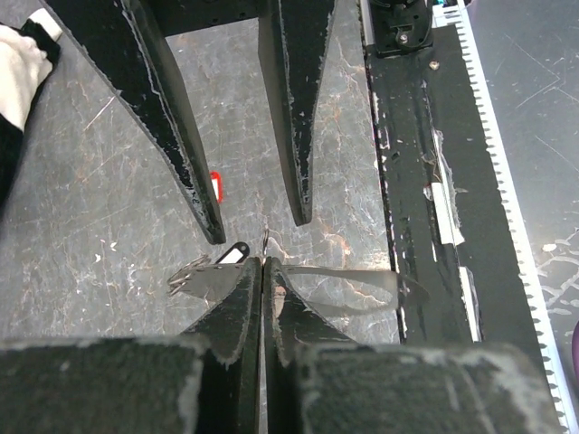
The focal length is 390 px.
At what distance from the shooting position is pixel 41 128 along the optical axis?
1.905 ft

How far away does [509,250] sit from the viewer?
38.9 centimetres

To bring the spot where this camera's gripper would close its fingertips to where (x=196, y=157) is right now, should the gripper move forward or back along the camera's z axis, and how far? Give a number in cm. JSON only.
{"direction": "back", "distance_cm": 3.8}

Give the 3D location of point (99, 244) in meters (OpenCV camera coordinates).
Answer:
(-0.243, 0.035, 0.483)

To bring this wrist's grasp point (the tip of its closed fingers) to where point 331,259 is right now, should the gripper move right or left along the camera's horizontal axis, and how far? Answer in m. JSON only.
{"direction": "right", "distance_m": 0.054}

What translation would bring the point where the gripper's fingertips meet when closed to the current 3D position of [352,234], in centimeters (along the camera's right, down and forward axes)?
(7.8, 0.0, 27.9)

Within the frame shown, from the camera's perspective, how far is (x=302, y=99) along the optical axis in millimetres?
107

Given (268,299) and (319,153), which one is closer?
(268,299)

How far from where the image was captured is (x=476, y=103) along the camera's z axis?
1.494ft

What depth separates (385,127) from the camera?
1.540ft

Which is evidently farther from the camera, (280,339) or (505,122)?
(505,122)

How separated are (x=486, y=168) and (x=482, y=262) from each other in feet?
0.34

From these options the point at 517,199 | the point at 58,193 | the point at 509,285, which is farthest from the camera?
the point at 58,193

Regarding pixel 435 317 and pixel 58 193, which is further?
pixel 58 193

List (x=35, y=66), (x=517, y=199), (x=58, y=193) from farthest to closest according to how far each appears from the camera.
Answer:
(x=35, y=66) > (x=58, y=193) > (x=517, y=199)

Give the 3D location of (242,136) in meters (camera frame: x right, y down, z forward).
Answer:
(-0.062, -0.105, 0.504)

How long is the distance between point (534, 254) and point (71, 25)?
419 millimetres

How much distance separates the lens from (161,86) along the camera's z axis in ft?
0.32

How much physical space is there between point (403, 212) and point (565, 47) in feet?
0.90

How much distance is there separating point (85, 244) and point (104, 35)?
18.29 inches

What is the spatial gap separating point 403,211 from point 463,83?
0.575ft

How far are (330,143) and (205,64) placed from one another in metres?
0.23

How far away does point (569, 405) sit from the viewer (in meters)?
0.34

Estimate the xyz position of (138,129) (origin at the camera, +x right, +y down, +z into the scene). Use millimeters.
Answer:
(-213, -123, 542)

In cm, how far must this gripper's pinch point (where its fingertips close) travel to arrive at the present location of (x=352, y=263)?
28.0

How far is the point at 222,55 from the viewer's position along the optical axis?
1.853 ft

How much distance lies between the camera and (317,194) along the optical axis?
45.3 centimetres
